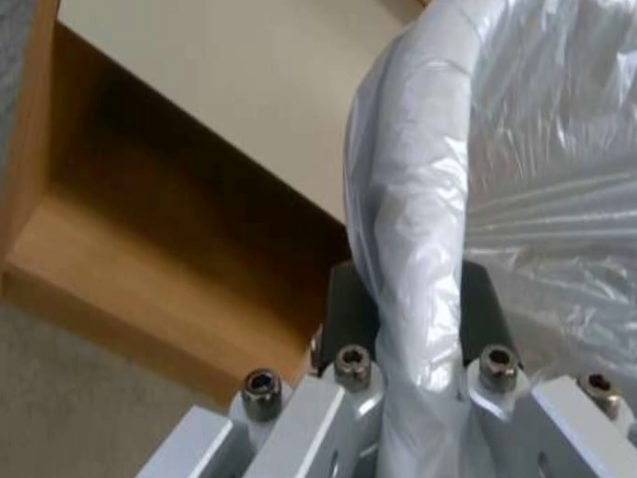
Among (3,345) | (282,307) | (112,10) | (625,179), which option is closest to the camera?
(625,179)

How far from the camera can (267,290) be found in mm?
595

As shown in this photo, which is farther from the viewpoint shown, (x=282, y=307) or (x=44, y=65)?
(x=282, y=307)

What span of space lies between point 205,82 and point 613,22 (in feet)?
0.867

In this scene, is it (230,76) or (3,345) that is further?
(3,345)

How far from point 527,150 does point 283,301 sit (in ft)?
1.579

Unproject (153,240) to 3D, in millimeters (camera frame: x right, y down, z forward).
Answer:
(-185, 1, 532)

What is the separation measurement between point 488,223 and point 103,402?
44.6 centimetres

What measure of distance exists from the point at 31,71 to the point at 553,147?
1.108ft

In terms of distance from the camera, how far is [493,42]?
4.26 inches

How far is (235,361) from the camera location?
519 mm

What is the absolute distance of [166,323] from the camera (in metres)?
0.493

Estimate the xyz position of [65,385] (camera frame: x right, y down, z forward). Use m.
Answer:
(-0.250, 0.109, 0.471)

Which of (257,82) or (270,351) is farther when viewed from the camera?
(270,351)

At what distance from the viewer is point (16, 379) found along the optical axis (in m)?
0.451

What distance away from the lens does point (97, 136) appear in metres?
0.557

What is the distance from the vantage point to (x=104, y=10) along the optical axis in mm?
304

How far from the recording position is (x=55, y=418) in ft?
1.484

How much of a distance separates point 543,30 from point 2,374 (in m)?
0.503

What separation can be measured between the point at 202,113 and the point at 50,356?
0.279m

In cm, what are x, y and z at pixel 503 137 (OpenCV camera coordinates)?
(6.0, -2.4, 14.2)

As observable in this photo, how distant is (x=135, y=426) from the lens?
1.604 ft

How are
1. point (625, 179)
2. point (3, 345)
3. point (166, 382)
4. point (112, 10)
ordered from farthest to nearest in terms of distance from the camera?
point (166, 382) → point (3, 345) → point (112, 10) → point (625, 179)
